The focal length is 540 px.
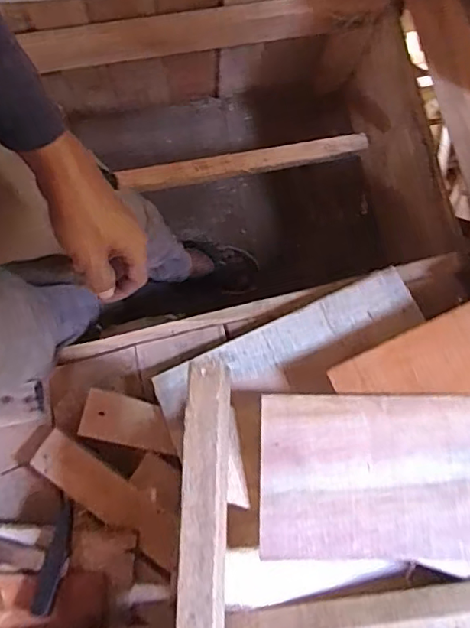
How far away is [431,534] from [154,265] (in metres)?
0.640

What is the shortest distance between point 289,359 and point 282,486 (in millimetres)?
176

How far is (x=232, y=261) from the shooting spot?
125.4 centimetres

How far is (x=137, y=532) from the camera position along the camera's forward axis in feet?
2.518

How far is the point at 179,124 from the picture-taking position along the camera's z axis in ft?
4.272

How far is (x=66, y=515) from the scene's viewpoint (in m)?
0.773

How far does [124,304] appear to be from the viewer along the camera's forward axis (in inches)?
48.83

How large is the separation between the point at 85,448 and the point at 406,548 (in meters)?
0.424

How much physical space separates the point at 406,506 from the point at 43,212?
1.758 feet

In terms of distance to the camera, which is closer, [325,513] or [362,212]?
[325,513]

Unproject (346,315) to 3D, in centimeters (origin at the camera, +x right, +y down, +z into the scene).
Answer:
(16.6, -0.8, 78.8)

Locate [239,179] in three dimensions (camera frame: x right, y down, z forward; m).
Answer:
(0.017, -0.347, 1.301)

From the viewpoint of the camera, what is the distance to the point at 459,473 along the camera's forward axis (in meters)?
0.676

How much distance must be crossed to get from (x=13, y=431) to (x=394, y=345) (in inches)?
21.36

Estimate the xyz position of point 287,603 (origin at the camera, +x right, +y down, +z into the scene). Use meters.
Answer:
(0.068, 0.321, 0.706)

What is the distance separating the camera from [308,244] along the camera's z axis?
122.9 centimetres

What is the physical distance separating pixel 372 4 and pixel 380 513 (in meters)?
0.833

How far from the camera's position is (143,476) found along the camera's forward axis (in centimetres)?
76.9

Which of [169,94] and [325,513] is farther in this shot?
[169,94]

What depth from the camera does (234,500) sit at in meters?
0.694
